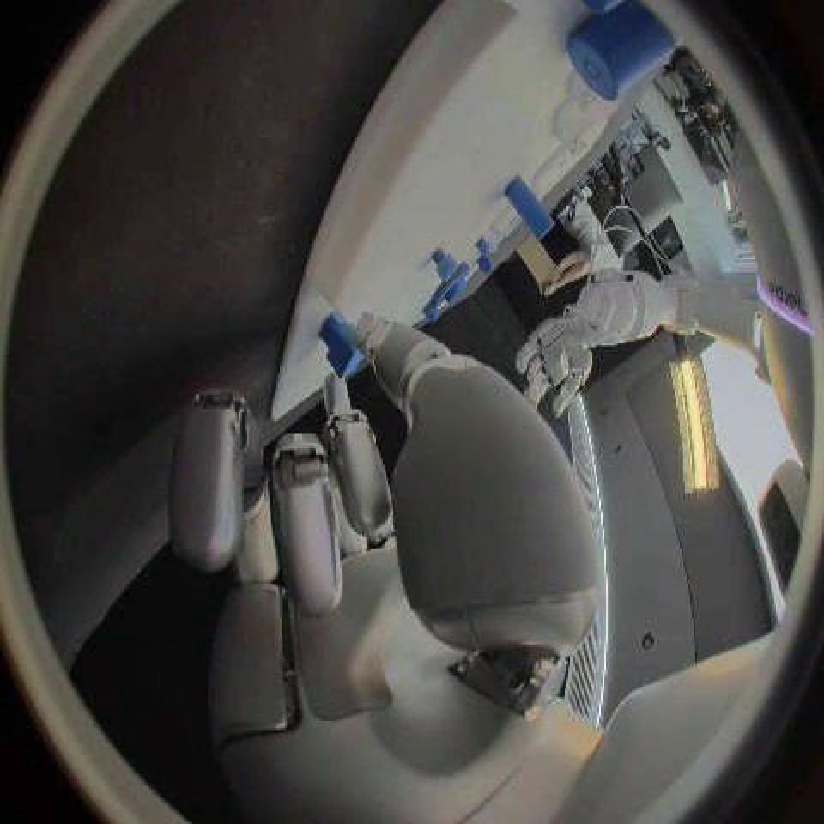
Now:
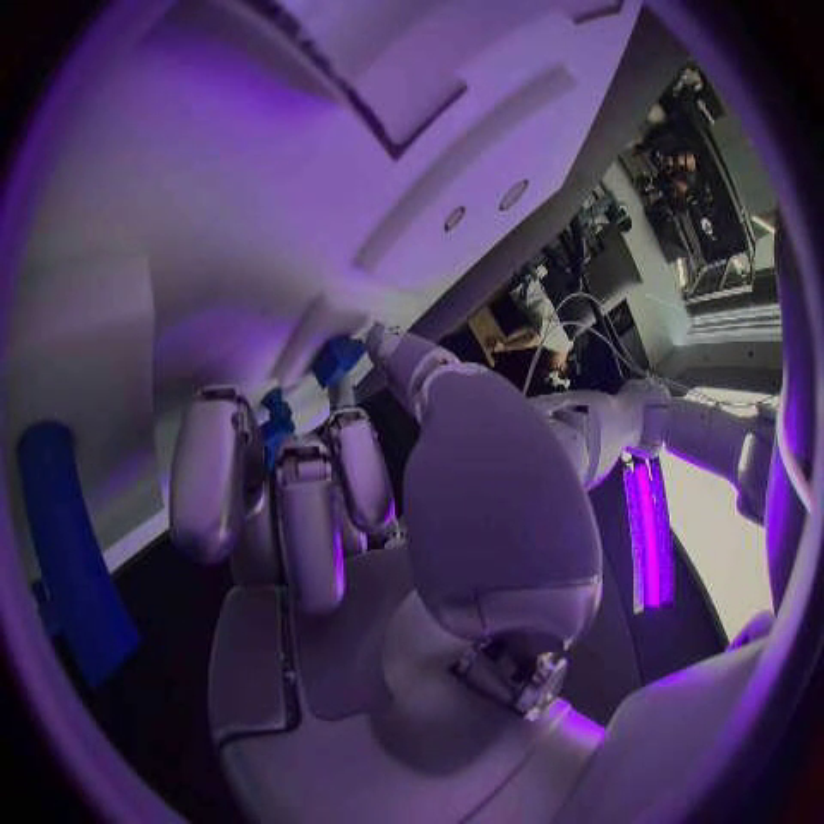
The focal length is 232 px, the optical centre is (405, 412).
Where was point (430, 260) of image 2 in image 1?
[549, 179]
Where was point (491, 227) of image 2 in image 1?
[570, 163]
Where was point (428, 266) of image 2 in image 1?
[547, 182]
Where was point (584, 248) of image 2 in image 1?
[622, 169]
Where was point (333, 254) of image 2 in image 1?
[532, 172]
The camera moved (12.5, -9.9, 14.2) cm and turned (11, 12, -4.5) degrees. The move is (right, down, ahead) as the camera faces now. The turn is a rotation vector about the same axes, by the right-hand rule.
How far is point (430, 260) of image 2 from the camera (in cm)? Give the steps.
In image 1: (549, 179)
Lens distortion: too large to triangulate
Estimated depth ≈ 11.9 cm
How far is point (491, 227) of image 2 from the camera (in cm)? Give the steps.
In image 1: (570, 163)
Lens distortion: too large to triangulate
Estimated depth ≈ 13.1 cm
